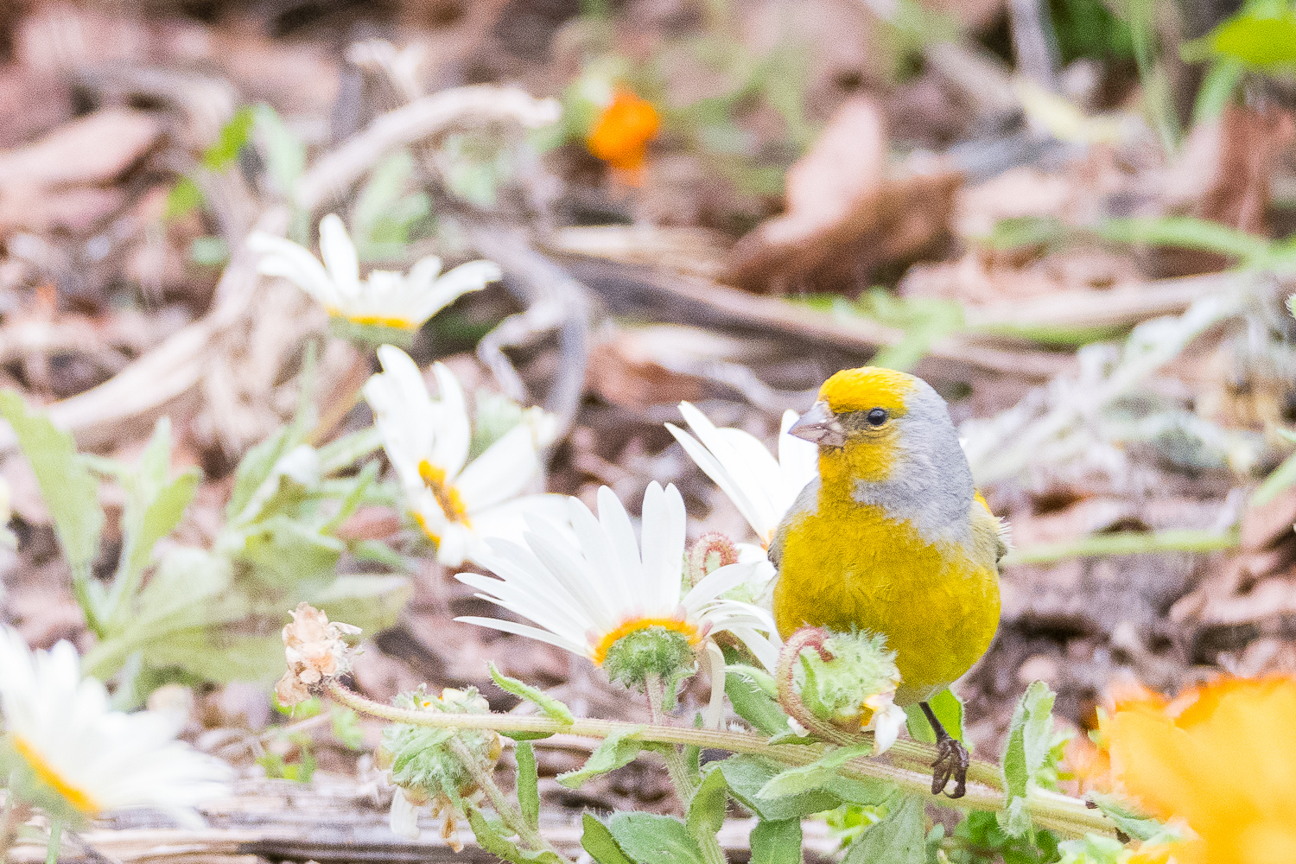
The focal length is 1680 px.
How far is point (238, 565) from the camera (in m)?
0.458
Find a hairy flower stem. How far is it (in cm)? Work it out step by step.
Location: (752, 744)
Edge pixels: (324, 685), (1114, 828)
Size in the image = sqrt((1114 - 324)^2 + (828 - 685)^2) = 803 px
True size ≈ 16.2 cm
Depth = focal length * true size / size in the image = 1680 * 16.2 / 803 = 33.9 cm
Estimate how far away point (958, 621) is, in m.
0.346
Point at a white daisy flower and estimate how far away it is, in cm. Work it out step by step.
Location: (614, 581)
Edge pixels: (459, 574), (767, 613)
Size in the image = sqrt((767 - 459)^2 + (613 - 574)^2) = 310 px
True size ≈ 6.3 cm
Depth = focal length * true size / size in the image = 1680 * 6.3 / 310 = 34.1 cm
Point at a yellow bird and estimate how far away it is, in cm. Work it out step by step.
Location: (891, 537)
Edge pixels: (852, 371), (953, 794)
Size in the image = sqrt((953 - 852)^2 + (794 - 371)^2) = 435 px
True size ≈ 9.1 cm
Depth = focal length * true size / size in the image = 1680 * 9.1 / 435 = 35.1 cm
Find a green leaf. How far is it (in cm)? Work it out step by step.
Location: (798, 803)
Edge pixels: (708, 771), (886, 799)
Size in the image = sqrt((886 - 708)^2 + (799 - 771)^2) = 180 px
True size ≈ 3.6 cm
Depth = focal length * true size / size in the image = 1680 * 3.6 / 180 = 33.6 cm
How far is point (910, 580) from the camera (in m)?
0.345
